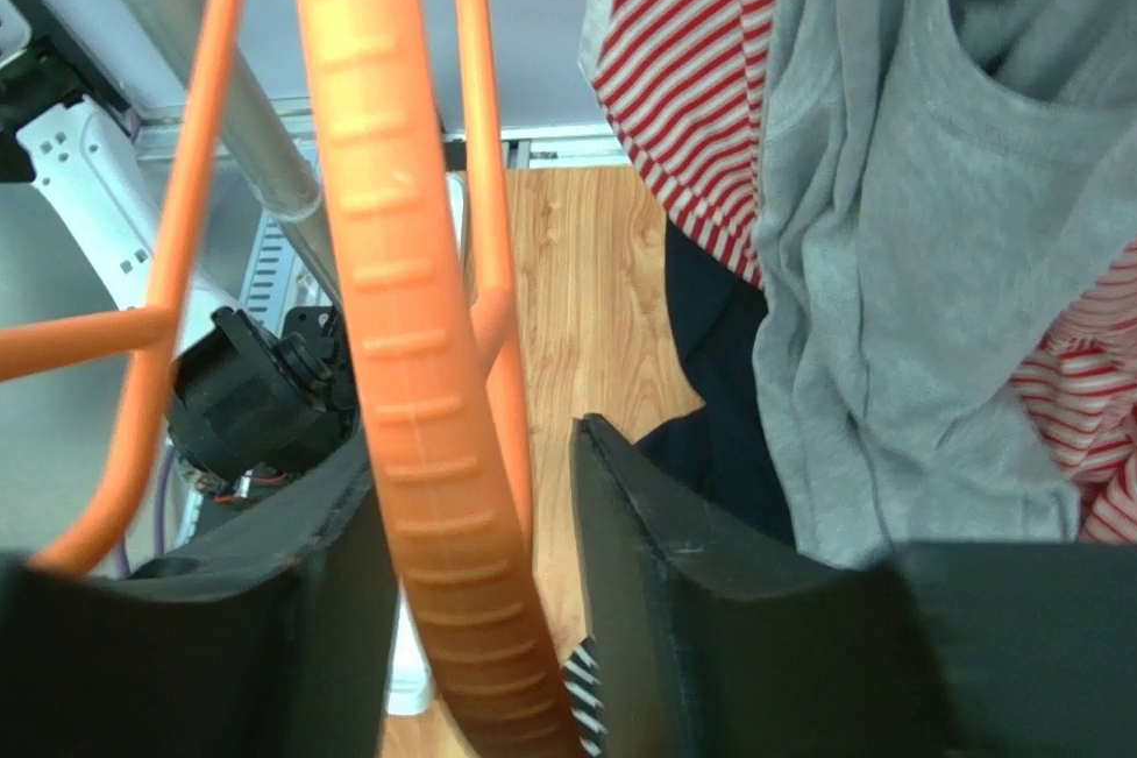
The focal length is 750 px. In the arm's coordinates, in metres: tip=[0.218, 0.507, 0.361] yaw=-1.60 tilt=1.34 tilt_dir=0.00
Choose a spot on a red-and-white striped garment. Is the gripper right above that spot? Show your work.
Red-and-white striped garment: at (1130, 381)
Spot straight below the gripper: (488, 422)
Offset right in the picture ≈ 0.244 m
Offset up in the picture ≈ 0.070 m
Picture right, in the arm's axes = (cos(yaw), sin(yaw)) = (cos(-1.60), sin(-1.60)) = (-0.029, -1.000)
Picture up, in the arm's axes = (-sin(yaw), cos(yaw)) = (1.000, -0.029)
Move = offset right * picture right + offset up * picture up = 0.244 * (-0.029, -1.000) + 0.070 * (1.000, -0.029) = (0.063, -0.246) m
Goal = tip + move = (0.218, 0.507) + (0.063, -0.246) = (0.281, 0.261) m
Length of the move = sqrt(0.063^2 + (-0.246)^2) = 0.254 m
Lined up (within 0.02 m)? 0.254 >= 0.02, so no
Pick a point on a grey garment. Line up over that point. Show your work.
Grey garment: at (1010, 55)
Spot straight below the gripper: (488, 422)
Offset right in the picture ≈ 0.141 m
Offset up in the picture ≈ 0.109 m
Picture right, in the arm's axes = (cos(yaw), sin(yaw)) = (cos(-1.60), sin(-1.60)) = (-0.029, -1.000)
Picture up, in the arm's axes = (-sin(yaw), cos(yaw)) = (1.000, -0.029)
Move = offset right * picture right + offset up * picture up = 0.141 * (-0.029, -1.000) + 0.109 * (1.000, -0.029) = (0.105, -0.144) m
Goal = tip + move = (0.218, 0.507) + (0.105, -0.144) = (0.323, 0.363) m
Length of the move = sqrt(0.105^2 + (-0.144)^2) = 0.178 m
Already lined up (within 0.02 m)? 0.178 >= 0.02, so no
